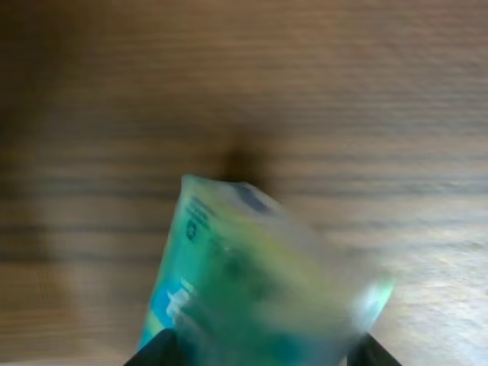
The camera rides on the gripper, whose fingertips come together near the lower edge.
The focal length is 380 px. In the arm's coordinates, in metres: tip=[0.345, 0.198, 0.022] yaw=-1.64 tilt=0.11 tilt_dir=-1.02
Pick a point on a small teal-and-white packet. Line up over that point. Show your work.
Small teal-and-white packet: pixel (261, 308)
Going straight down, the gripper lands at: (258, 350)
Error right in the image ≈ 0.000 m
Error up in the image ≈ 0.016 m
Image right, in the arm's axes = (cos(yaw), sin(yaw)) = (cos(-1.64), sin(-1.64)) = (-0.069, -0.998)
Image up, in the arm's axes = (-sin(yaw), cos(yaw)) = (0.998, -0.069)
Move = error right × image right + error up × image up = 0.000 × (-0.069, -0.998) + 0.016 × (0.998, -0.069) = (0.016, -0.001) m
Goal = tip + move = (0.345, 0.198) + (0.016, -0.001) = (0.361, 0.197) m
Length of the move = √(0.016² + (-0.001)²) = 0.016 m
Lined up already (within 0.02 m)? 0.016 < 0.02, so yes
